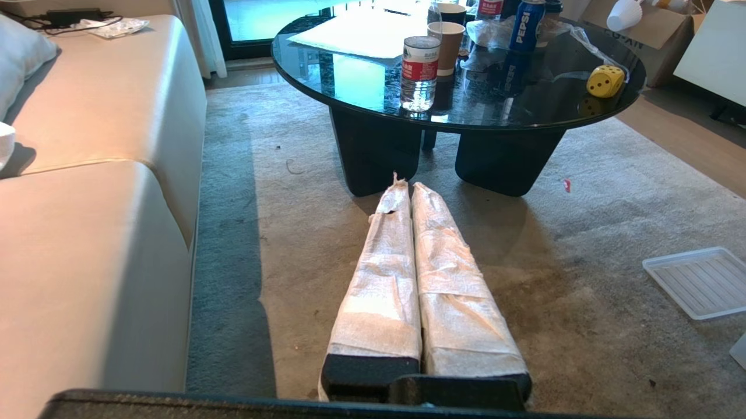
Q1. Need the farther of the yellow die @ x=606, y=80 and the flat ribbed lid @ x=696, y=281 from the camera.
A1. The flat ribbed lid.

